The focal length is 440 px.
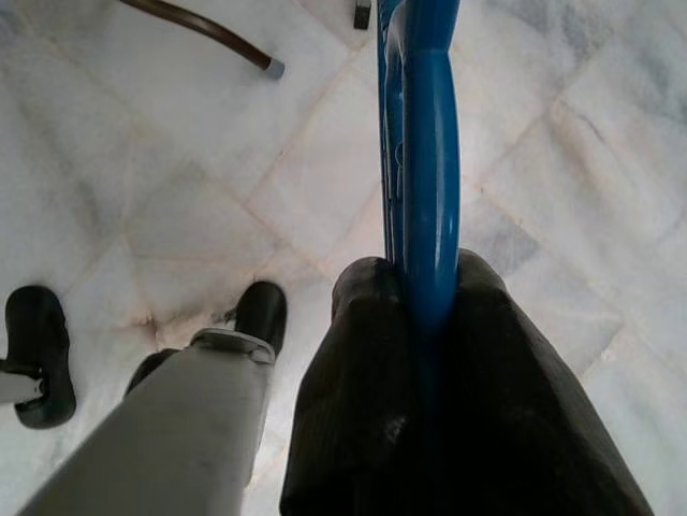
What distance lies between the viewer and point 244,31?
63.7 cm

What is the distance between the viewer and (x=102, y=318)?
624 millimetres

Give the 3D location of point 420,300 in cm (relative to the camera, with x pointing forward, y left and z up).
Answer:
(6.9, -1.2, -0.7)

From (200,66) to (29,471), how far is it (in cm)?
63.0

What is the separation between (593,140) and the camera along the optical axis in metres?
0.686

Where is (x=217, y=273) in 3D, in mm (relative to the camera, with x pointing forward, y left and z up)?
(636, 185, -29)

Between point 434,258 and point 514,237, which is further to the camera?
point 514,237

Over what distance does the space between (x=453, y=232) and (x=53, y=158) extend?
28.04 inches

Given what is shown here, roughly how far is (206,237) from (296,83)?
0.264m

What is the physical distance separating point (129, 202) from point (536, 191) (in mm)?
615

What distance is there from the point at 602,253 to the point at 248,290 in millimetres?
558

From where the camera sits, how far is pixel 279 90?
0.643 meters

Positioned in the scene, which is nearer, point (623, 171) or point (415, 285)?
point (415, 285)

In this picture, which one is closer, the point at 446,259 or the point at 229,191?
the point at 446,259

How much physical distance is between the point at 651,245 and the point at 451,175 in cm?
79.1

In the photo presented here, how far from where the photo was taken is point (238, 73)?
0.637 meters

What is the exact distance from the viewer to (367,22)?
647mm

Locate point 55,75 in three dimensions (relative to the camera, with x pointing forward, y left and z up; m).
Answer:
(0.616, 0.411, 0.254)

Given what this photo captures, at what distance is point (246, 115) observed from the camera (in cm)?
63.9

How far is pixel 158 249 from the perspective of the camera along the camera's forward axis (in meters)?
0.630

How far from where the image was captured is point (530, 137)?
676 mm
